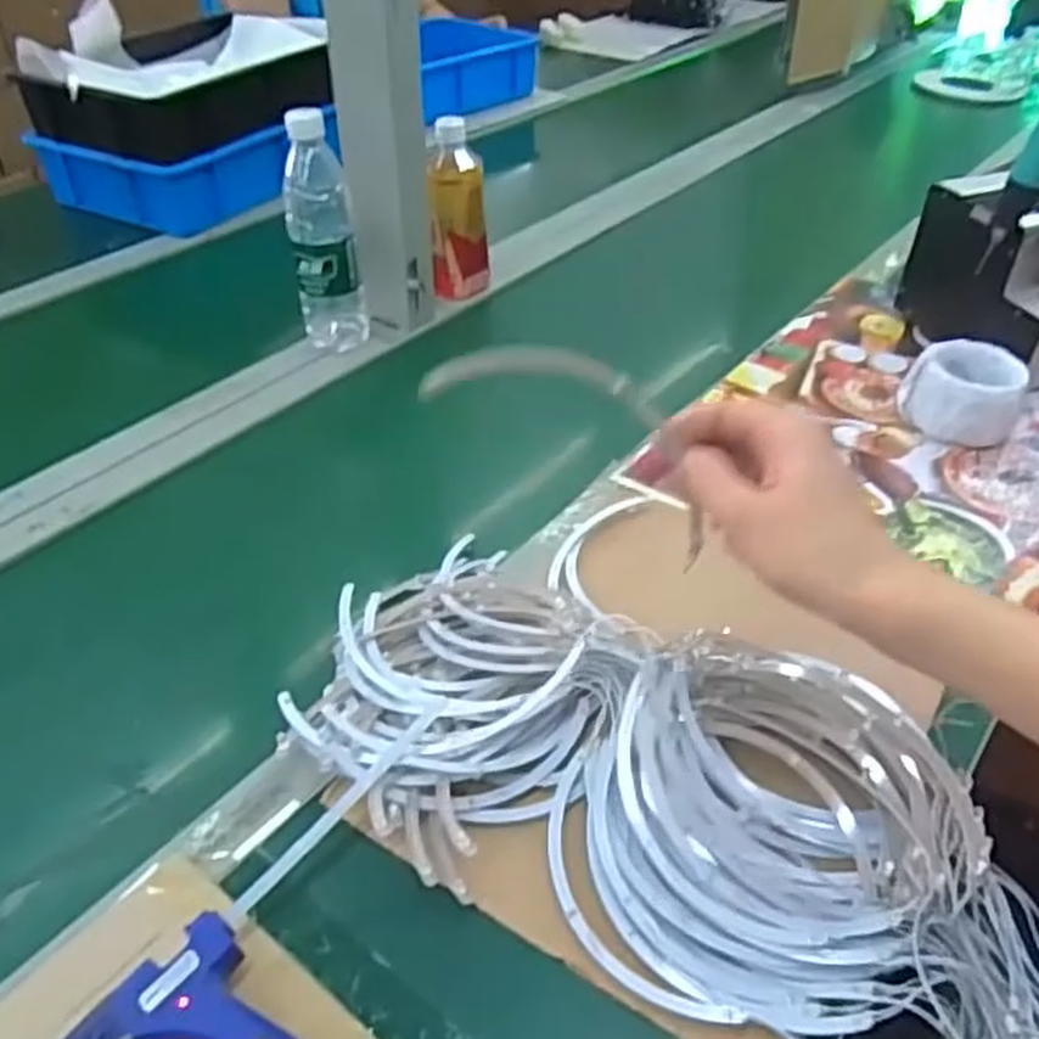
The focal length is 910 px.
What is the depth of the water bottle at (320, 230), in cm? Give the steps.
Edges: (299, 108), (339, 351)
Real span ≈ 24.1 cm
Span in the image = √((339 - 299)² + (351 - 108)²) = 246 px
Distance = focal length · real span / span in the image = 910 · 24.1 / 246 = 89.2 cm
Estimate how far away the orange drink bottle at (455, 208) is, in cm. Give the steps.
Edges: (451, 116), (462, 301)
Real span ≈ 20.0 cm
Span in the image = √((462 - 451)² + (301 - 116)²) = 185 px
Distance = focal length · real span / span in the image = 910 · 20.0 / 185 = 98.4 cm
